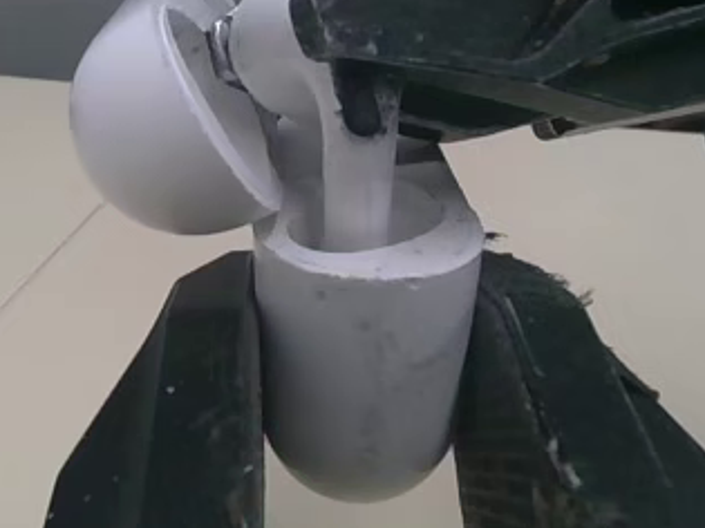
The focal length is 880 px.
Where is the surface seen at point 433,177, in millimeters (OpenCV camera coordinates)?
(7, -8, 82)

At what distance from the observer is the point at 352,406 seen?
7.8 cm

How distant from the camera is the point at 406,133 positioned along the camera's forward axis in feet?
0.27

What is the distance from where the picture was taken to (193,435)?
64mm

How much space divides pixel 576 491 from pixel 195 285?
3.7 cm

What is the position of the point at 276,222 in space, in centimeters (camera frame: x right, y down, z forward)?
(-0.7, -0.4, 7.8)

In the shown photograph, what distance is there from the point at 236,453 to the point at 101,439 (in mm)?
11

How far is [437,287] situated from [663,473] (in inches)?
0.83

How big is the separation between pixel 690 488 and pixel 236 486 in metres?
0.03

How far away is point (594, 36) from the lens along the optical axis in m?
0.07

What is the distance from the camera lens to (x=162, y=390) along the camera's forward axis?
0.07 meters

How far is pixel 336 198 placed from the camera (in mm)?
73

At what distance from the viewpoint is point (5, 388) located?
30.2 cm

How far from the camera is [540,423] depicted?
66 mm

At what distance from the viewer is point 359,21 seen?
2.58 inches

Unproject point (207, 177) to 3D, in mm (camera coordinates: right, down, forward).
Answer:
(-12, -7, 74)

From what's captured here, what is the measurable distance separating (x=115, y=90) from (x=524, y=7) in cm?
3.4
